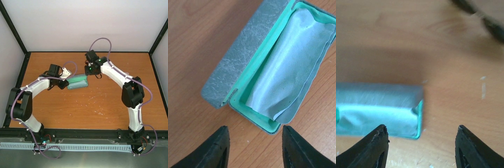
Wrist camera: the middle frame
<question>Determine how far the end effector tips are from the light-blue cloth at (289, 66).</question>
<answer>Measured from the fingertips, the light-blue cloth at (289, 66) is 3.7 inches away.</answer>
